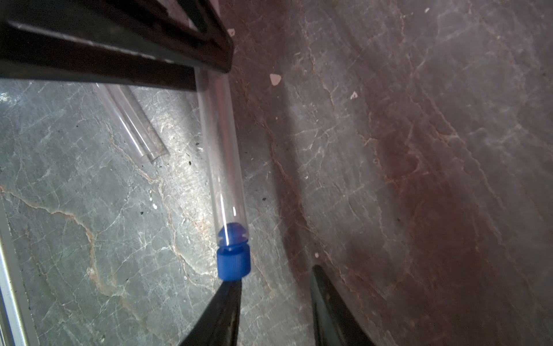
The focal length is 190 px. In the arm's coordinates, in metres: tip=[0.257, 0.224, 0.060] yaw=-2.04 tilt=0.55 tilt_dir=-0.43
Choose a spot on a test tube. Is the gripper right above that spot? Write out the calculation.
Test tube: at (212, 82)
Spot straight below the gripper: (276, 250)
Error right in the picture: about -0.027 m
Error up in the picture: about 0.087 m
Picture right, in the arm's axes = (cos(yaw), sin(yaw)) = (cos(-2.04), sin(-2.04)) = (-0.452, -0.892)
Picture up, in the arm's axes = (-sin(yaw), cos(yaw)) = (0.892, -0.452)
Move = error right * picture right + error up * picture up = -0.027 * (-0.452, -0.892) + 0.087 * (0.892, -0.452) = (0.090, -0.015) m
Goal = tip + move = (0.257, 0.224) + (0.090, -0.015) = (0.347, 0.209) m
Length of the move = sqrt(0.090^2 + (-0.015)^2) = 0.091 m
Lined up (within 0.02 m)? 0.091 >= 0.02, so no
